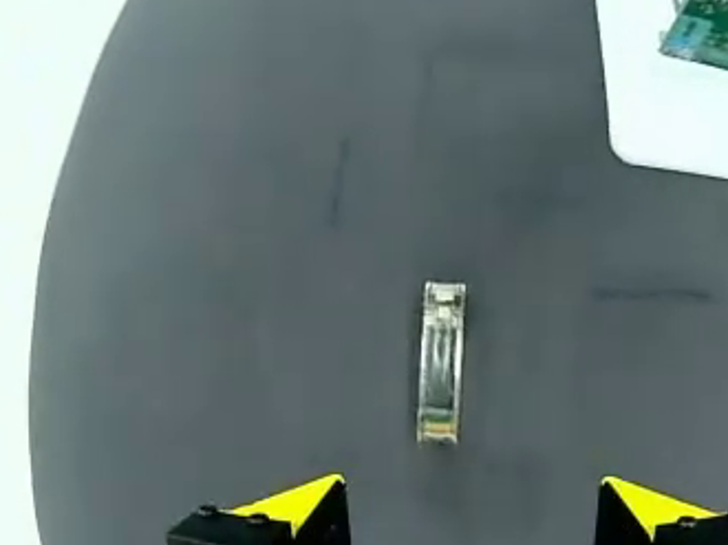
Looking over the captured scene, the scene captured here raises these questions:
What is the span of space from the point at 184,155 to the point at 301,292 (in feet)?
0.317

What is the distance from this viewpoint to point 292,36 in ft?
0.704

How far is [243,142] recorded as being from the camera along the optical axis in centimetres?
20.5

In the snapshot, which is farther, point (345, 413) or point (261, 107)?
point (261, 107)

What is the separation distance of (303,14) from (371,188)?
113 millimetres

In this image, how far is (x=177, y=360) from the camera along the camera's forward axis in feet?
0.623

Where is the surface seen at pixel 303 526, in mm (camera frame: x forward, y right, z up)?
(90, -16, -54)

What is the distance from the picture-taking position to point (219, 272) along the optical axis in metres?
0.193

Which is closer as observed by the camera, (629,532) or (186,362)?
(629,532)

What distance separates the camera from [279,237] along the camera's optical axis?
0.190 meters

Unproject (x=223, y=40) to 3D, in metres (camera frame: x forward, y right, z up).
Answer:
(0.226, -0.084, 0.125)

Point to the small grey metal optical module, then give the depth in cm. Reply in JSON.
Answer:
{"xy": [442, 360], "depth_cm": 16.2}

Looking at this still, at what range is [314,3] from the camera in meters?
0.218

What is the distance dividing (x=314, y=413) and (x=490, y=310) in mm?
77

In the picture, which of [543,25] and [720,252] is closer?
[720,252]

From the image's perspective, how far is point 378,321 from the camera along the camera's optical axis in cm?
17.3

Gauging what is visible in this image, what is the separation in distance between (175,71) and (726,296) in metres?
0.293

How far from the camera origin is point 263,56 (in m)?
0.216
